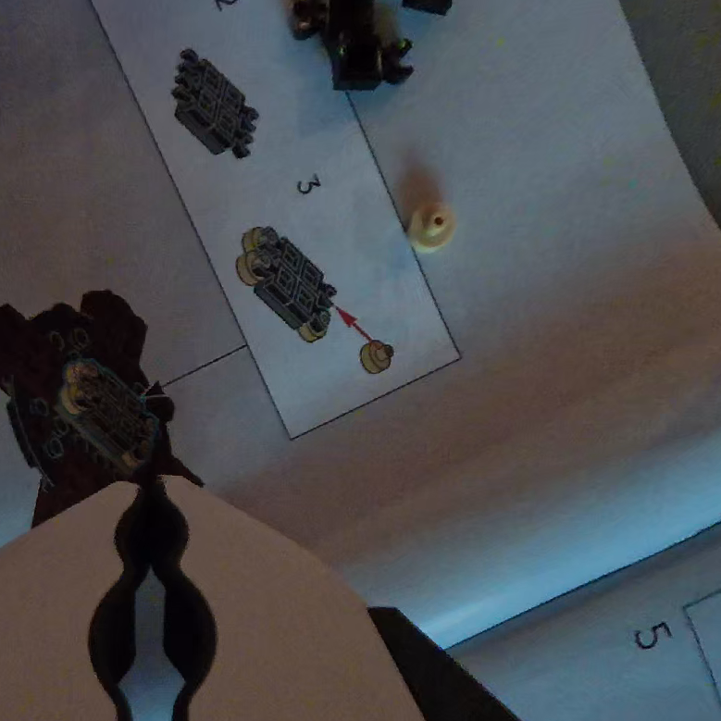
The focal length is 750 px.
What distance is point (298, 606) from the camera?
3.62 inches

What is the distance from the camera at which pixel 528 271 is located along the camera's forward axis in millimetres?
155

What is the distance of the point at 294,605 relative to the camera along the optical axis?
9.2 cm

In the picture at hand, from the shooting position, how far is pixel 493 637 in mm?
149

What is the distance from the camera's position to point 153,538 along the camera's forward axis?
0.115 metres

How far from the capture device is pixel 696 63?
0.168 m

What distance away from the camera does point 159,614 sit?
0.436 feet

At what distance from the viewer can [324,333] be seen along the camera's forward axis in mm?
147

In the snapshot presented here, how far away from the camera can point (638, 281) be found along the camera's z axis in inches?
6.17
